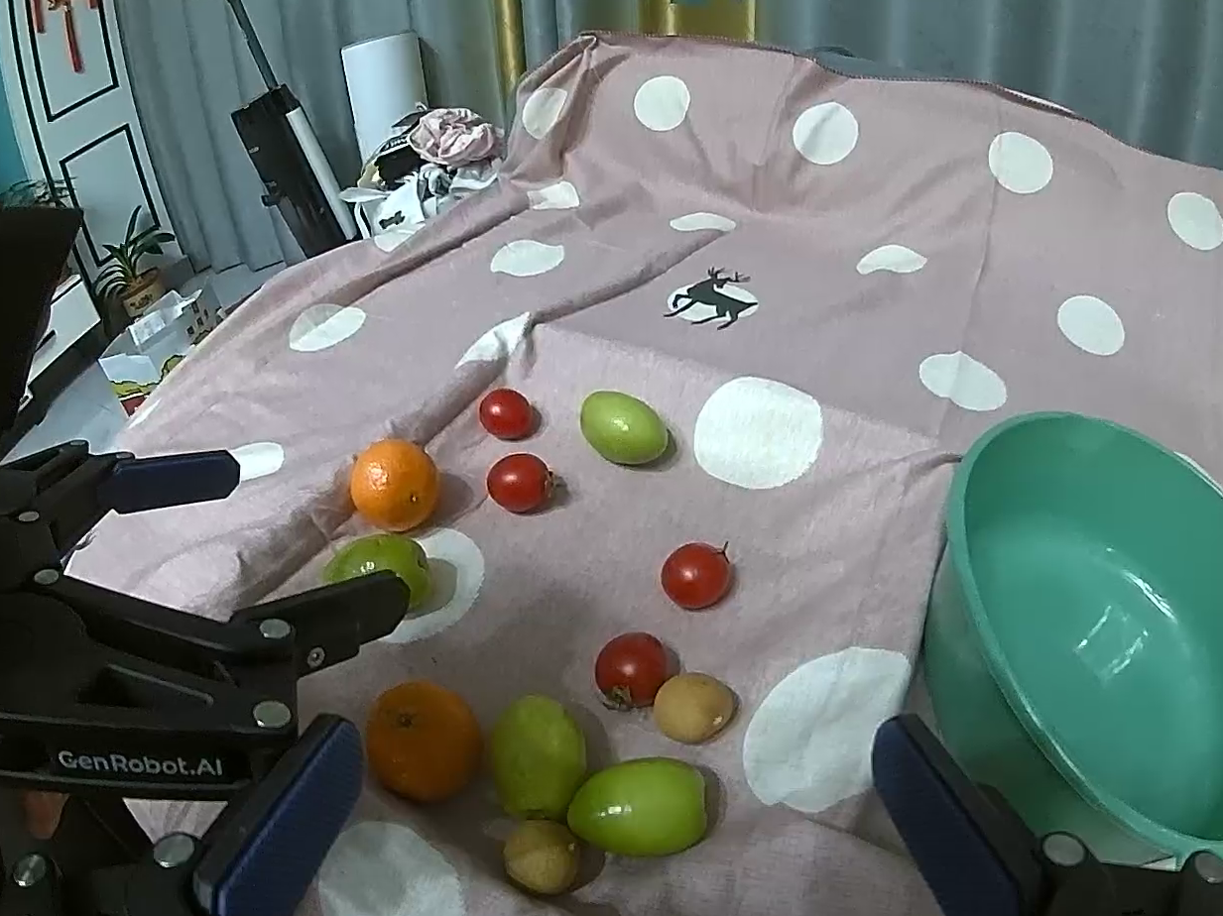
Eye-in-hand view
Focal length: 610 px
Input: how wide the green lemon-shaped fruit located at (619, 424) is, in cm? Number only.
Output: 5.1
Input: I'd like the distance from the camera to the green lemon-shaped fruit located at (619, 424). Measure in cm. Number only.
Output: 31.9
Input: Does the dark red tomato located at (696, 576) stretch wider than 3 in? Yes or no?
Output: no
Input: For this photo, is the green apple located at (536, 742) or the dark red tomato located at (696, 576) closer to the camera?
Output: green apple
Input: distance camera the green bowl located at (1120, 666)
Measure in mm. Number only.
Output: 231
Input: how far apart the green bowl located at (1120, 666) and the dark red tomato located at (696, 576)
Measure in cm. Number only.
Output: 22.9
